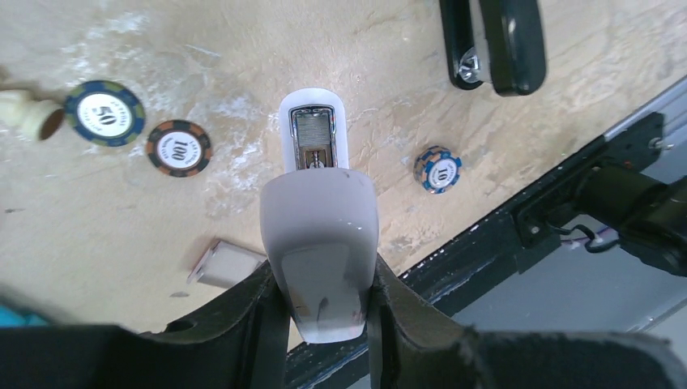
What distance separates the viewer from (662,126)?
0.389 meters

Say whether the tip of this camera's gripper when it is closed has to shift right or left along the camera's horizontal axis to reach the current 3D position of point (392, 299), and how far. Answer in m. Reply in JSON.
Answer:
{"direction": "right", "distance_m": 0.019}

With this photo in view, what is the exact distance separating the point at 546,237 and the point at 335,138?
384 millimetres

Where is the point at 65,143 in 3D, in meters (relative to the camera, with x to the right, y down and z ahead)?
(-0.172, -0.033, 0.209)

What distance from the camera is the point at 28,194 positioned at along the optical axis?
21.5cm

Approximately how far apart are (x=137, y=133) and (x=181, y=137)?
0.025m

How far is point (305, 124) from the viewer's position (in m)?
0.122

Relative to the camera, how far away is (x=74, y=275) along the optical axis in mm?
251

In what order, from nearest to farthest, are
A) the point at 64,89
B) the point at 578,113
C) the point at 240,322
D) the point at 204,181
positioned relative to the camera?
the point at 240,322 < the point at 64,89 < the point at 204,181 < the point at 578,113

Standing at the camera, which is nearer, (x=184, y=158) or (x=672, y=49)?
(x=184, y=158)

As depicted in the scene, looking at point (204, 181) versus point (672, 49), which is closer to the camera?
point (204, 181)

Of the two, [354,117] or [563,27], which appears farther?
[563,27]

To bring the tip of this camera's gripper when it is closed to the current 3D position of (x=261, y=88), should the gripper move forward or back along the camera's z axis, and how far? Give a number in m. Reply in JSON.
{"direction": "forward", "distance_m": 0.085}

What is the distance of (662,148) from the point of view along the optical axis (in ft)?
1.337

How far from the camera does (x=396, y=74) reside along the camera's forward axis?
0.856ft

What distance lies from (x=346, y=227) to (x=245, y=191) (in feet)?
0.641

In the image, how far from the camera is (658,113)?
14.93 inches

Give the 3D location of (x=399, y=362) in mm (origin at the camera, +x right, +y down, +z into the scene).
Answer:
(9, 30, 64)

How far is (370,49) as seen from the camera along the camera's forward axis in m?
0.246

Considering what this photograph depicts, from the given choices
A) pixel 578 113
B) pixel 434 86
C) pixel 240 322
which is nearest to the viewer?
pixel 240 322

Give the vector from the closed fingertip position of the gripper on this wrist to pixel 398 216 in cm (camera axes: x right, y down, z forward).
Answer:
(5.6, -0.6, 18.6)

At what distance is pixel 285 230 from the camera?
0.283 feet

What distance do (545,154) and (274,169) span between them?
0.925 feet

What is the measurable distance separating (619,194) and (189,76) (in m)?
0.401

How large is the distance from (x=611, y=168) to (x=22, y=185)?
50.8 cm

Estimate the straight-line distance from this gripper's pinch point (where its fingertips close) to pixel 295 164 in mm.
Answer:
43

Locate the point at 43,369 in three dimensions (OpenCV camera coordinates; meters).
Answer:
(-0.027, 0.015, 0.030)
